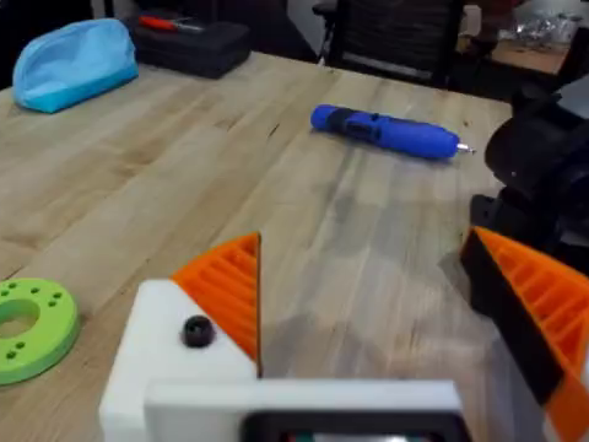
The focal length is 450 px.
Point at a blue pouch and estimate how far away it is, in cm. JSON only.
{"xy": [75, 63], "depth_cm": 66.4}
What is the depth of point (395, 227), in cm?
48.7
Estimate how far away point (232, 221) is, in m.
0.472
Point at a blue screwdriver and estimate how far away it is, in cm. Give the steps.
Position in the image: (423, 140)
Endpoints: (311, 115), (474, 151)
Span in pixels = √((474 − 311)² + (151 − 115)²) = 167 px
Real span ≈ 23.7 cm
Depth = focal length × real span / span in pixels = 450 × 23.7 / 167 = 63.9 cm
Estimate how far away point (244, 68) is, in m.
0.866
